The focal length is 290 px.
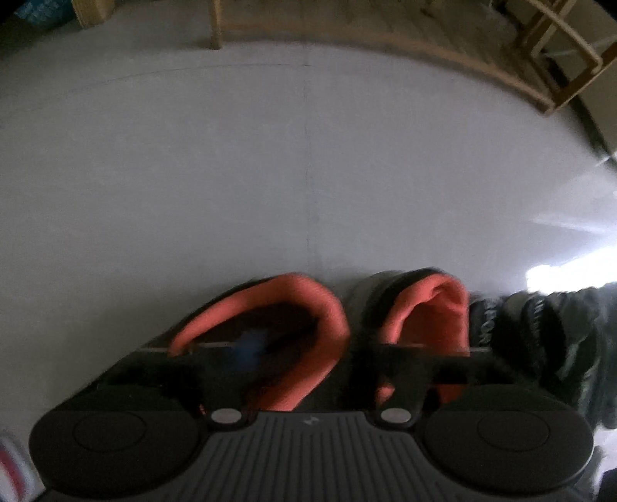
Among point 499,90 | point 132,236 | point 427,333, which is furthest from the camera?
point 499,90

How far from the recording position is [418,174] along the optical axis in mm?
322

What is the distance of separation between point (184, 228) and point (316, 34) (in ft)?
1.242

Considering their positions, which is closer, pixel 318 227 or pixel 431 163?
pixel 318 227

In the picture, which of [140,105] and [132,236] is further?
[140,105]

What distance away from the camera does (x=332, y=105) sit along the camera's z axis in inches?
12.99

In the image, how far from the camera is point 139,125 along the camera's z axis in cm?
29.0

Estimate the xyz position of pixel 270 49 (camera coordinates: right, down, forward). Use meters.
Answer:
(-0.063, -0.321, 0.347)

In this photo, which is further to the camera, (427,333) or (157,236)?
(157,236)

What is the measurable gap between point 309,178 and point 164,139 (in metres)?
0.183

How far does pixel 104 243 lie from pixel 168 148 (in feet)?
0.426

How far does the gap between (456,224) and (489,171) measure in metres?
0.124

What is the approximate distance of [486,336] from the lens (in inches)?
9.26

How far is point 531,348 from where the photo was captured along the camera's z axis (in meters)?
0.224

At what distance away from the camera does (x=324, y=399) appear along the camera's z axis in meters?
0.234

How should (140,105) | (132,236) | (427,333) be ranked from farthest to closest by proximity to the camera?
(140,105) → (132,236) → (427,333)

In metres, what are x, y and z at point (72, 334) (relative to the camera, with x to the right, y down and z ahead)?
(-0.255, 0.077, 0.222)

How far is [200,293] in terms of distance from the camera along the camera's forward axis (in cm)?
25.5

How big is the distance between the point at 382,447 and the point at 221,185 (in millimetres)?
283

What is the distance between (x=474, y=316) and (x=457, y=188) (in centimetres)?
17.1

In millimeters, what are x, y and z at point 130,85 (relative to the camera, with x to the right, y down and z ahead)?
(-269, -263, 305)

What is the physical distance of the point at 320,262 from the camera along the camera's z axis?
278 millimetres

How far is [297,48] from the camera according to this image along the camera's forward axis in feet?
1.163
